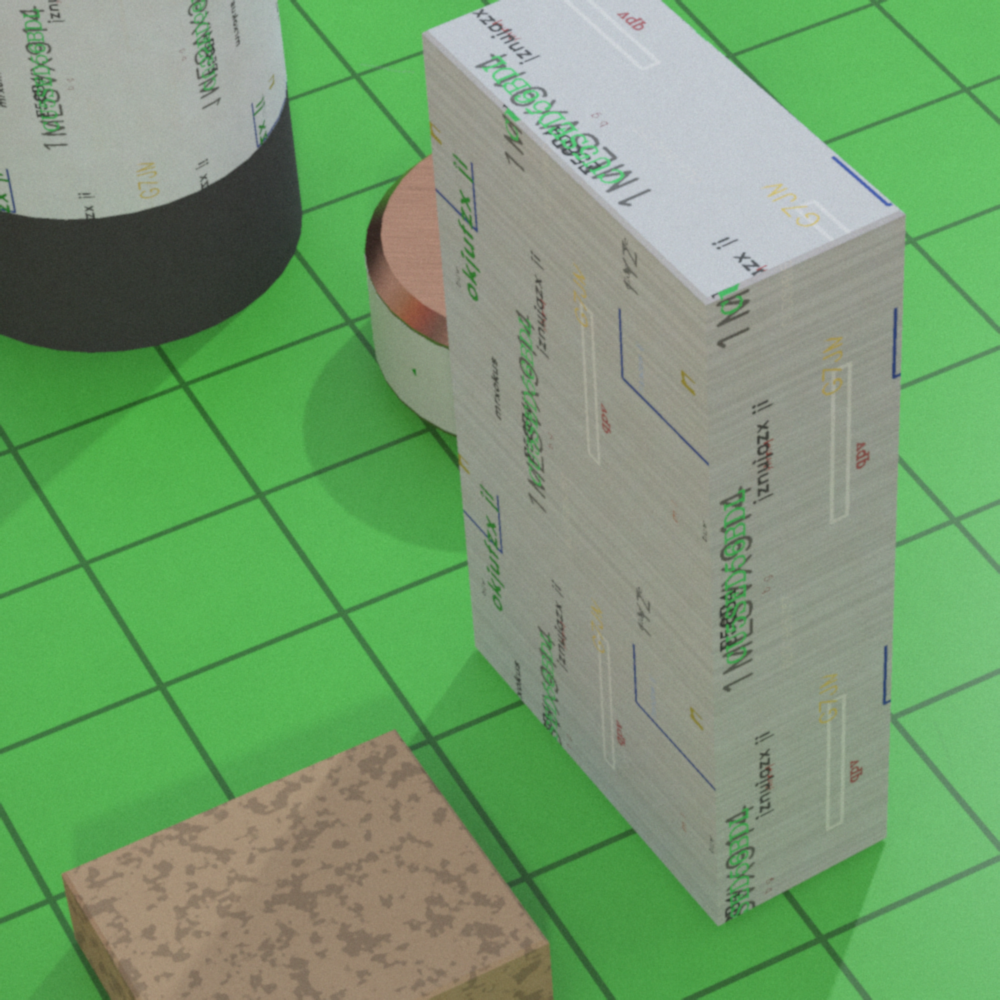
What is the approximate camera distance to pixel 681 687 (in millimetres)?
654

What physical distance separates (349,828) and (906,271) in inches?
8.71

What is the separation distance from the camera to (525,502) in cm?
68.5

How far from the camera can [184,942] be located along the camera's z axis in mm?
666

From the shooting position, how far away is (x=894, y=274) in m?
0.599

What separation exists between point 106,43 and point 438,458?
117mm

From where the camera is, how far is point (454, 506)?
777 mm

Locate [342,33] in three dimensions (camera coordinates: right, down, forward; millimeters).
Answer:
(-40, -119, 905)

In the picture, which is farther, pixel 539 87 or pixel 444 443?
pixel 444 443

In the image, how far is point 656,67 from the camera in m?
0.623

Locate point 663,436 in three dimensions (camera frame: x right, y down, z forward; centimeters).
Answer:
(2.8, -1.1, 61.4)

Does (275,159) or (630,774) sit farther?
(275,159)

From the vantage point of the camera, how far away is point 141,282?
808 mm

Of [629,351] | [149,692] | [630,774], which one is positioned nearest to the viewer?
[629,351]

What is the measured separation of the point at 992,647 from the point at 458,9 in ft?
0.848

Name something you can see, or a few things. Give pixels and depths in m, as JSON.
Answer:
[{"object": "box", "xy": [674, 430], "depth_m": 0.609}]

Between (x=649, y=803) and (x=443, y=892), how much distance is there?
0.048 m

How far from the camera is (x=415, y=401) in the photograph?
0.790 m
